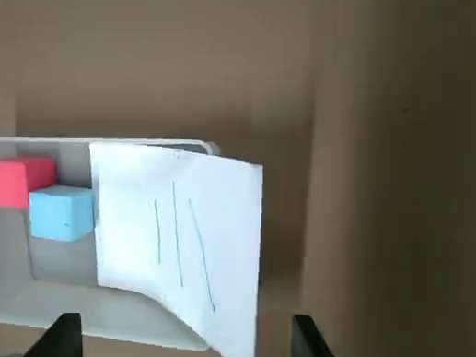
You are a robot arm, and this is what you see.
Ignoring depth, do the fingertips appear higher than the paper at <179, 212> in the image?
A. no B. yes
A. no
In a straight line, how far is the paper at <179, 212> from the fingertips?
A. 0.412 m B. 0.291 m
B. 0.291 m
